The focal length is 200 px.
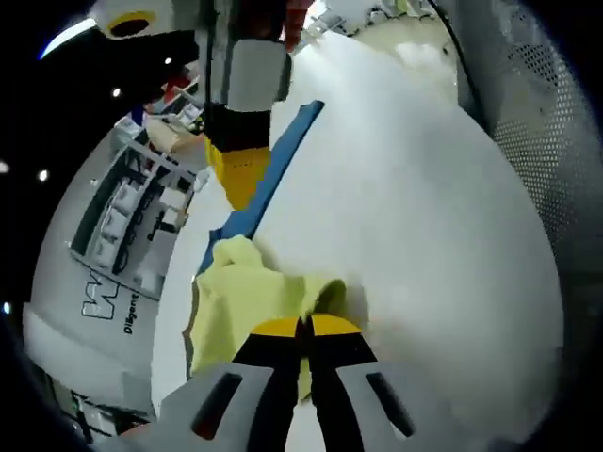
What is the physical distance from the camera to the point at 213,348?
0.182 m

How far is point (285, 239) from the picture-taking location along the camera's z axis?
0.736ft

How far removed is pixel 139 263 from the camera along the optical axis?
1848 mm

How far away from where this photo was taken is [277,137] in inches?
15.59

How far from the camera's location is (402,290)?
0.374 ft

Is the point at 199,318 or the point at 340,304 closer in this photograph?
the point at 340,304

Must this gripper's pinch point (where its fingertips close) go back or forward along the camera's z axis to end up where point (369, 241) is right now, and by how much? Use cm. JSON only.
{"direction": "forward", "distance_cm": 2.4}

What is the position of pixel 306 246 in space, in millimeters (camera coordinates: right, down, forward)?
(1, 20, 195)

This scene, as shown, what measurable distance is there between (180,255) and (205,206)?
246mm

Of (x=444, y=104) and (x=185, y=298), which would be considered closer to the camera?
(x=444, y=104)

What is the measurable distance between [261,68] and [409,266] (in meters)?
0.137

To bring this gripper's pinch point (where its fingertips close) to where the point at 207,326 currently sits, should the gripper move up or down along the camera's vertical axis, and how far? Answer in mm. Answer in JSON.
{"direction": "down", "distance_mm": 68}

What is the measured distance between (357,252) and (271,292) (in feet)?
0.249

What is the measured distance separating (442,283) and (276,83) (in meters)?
0.138

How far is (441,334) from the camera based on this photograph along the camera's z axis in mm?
83

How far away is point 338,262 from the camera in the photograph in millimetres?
159

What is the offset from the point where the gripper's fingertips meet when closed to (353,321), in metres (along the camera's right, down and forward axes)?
(0.036, 0.017, 0.003)

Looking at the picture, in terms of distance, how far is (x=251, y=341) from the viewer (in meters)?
0.076

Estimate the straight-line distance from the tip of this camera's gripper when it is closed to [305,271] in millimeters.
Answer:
56

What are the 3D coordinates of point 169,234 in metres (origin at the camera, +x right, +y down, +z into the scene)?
(-1.354, 0.077, 1.644)

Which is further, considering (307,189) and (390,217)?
(307,189)

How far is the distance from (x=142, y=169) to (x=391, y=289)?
3.371 meters

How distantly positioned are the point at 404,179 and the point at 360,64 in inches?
12.72

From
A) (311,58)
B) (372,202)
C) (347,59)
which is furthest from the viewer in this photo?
(311,58)

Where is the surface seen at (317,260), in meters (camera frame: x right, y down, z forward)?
(0.011, 0.030, 0.176)

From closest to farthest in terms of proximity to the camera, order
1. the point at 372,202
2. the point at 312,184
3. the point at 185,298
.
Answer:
1. the point at 372,202
2. the point at 312,184
3. the point at 185,298

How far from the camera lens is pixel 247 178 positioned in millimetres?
103
